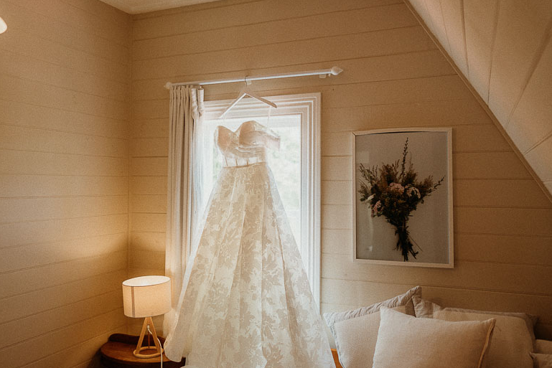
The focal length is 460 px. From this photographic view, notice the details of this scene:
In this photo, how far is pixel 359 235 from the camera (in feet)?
8.69

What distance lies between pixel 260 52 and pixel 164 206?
1.23 meters

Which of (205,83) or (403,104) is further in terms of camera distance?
(205,83)

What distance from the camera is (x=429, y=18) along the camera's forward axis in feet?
7.07

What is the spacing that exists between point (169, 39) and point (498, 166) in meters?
2.24

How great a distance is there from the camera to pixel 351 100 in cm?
271

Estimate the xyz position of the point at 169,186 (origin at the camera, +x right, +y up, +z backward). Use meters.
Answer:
(-0.71, -0.01, -3.08)

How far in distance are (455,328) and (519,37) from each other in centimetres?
153

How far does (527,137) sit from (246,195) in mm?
1392

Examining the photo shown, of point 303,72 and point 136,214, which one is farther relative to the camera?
point 136,214

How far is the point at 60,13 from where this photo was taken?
2.74m

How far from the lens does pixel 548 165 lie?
1.64 m

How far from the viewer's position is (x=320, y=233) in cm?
276

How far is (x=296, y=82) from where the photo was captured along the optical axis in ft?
9.32

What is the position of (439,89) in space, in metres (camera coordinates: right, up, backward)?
(0.88, 0.51, -2.50)

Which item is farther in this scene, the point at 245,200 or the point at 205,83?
the point at 205,83

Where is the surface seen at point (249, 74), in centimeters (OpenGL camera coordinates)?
(-17, 71, -295)

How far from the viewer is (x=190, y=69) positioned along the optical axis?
3131mm

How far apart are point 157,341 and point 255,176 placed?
1200mm

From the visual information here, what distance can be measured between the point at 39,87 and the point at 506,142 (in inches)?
101

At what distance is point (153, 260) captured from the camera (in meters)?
3.22
